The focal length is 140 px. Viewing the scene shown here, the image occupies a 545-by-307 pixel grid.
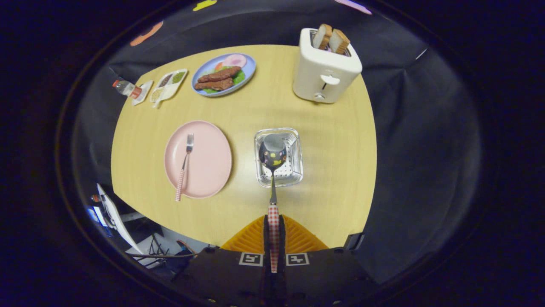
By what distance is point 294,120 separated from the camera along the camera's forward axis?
1.043 ft

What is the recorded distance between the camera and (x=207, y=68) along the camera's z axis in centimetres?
31.2

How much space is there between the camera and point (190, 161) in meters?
0.30

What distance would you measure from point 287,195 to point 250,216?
0.10 meters

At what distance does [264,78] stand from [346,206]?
0.45m

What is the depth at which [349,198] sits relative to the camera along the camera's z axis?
0.29 m

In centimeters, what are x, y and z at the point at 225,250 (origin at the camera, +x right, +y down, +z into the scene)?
(-3.4, 7.1, 6.4)

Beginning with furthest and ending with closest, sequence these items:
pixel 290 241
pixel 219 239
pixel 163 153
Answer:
pixel 163 153 > pixel 219 239 > pixel 290 241

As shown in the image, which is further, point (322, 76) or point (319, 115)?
point (319, 115)

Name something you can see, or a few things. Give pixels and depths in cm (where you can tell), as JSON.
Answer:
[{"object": "white toaster", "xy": [324, 66], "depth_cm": 17.1}, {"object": "wire cutlery holder", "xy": [292, 166]}, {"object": "divided condiment dish", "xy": [168, 85]}, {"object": "small bottle", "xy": [126, 88]}, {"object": "pink plate", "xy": [198, 159], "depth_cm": 29.9}, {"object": "wooden table", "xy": [340, 170], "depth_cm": 29.8}]

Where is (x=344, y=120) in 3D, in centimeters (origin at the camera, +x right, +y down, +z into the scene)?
(17.9, -10.9, 31.9)

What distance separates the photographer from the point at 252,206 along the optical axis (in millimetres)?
288

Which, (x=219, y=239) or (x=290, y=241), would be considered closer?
(x=290, y=241)

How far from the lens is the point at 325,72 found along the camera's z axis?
18.6cm

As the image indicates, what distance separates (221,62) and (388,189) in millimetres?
692

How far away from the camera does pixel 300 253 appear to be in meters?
0.06

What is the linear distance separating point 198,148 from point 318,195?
0.32 m

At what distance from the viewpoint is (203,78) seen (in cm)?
28.6
